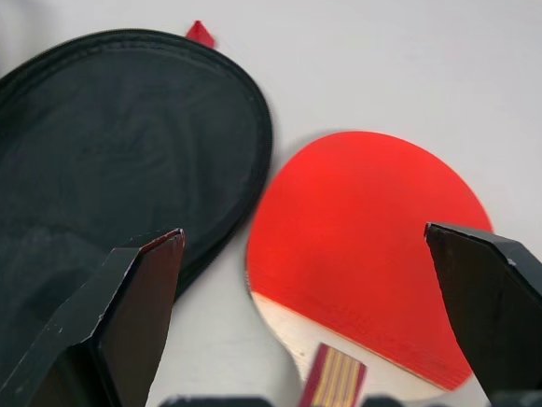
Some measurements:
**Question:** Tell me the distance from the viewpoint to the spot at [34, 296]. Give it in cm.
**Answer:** Estimated at 18.2 centimeters.

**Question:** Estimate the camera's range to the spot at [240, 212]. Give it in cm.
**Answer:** About 21.7 centimeters.

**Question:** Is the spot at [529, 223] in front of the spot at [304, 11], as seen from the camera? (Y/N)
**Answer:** Y.

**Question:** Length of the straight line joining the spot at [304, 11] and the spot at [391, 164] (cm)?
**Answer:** Around 16.5 centimeters.

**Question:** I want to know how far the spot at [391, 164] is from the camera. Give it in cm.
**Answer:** It's roughly 24.4 centimeters from the lens.

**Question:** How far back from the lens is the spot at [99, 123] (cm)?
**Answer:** 23.0 centimeters.

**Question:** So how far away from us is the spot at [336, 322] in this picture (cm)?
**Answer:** That's 19.3 centimeters.

